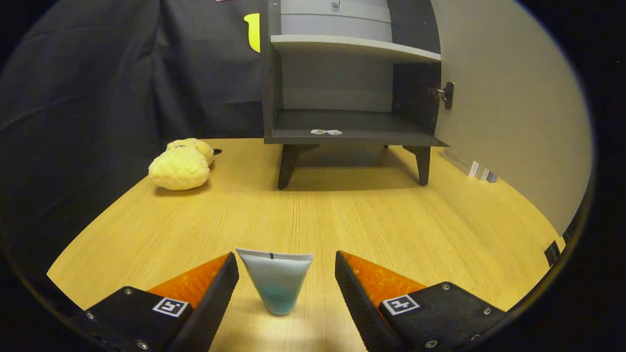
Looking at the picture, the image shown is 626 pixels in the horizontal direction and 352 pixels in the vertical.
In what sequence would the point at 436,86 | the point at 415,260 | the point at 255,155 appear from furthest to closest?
the point at 255,155
the point at 436,86
the point at 415,260

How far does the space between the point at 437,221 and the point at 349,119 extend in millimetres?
328

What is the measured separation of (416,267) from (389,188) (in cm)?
21.9

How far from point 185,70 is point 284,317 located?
952 mm

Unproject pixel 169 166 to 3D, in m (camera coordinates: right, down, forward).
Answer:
(-0.276, -0.020, 0.340)

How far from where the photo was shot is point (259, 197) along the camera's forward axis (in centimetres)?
37.9

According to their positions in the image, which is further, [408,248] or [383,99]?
[383,99]

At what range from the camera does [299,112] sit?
54.5cm

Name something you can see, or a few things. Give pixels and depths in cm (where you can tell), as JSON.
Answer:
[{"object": "small dark cabinet", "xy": [348, 57]}, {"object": "yellow plush toy", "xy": [182, 165], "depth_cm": 35.0}, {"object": "wooden table", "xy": [386, 217], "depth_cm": 33.6}, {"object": "pale blue-green tube", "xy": [276, 280], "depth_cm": 12.7}, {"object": "open cabinet door", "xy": [508, 89]}]

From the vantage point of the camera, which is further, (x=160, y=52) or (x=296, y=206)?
(x=160, y=52)

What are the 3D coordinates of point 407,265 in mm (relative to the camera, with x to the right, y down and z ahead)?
(130, 138, 238)

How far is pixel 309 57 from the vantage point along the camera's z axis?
48.5cm

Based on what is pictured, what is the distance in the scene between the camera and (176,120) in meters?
0.723

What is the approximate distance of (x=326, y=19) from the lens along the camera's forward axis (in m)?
0.436

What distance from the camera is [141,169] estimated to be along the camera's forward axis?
2.092ft

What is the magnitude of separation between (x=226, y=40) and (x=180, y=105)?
375 mm

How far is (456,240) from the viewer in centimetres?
27.3

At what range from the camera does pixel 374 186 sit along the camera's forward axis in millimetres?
430
